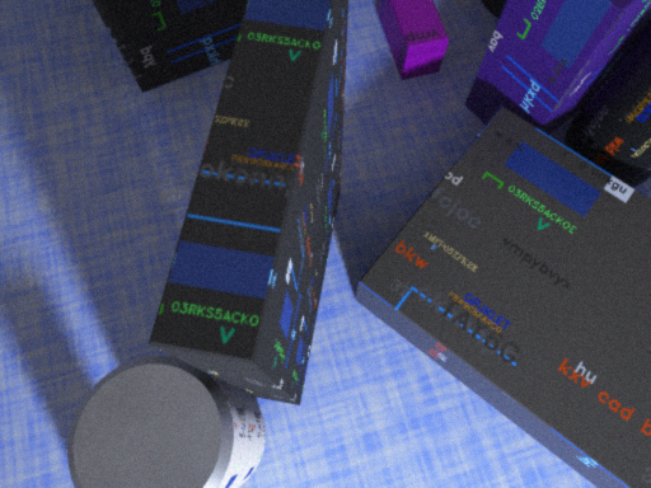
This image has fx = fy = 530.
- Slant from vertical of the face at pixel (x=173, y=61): 0°
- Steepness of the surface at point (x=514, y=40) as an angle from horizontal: 90°
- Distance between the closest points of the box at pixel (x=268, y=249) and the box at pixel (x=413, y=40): 106 millimeters
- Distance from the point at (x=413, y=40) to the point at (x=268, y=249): 289 millimeters
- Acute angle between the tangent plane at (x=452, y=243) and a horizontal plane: 0°
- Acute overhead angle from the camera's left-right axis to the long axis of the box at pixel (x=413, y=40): 76°
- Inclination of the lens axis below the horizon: 71°
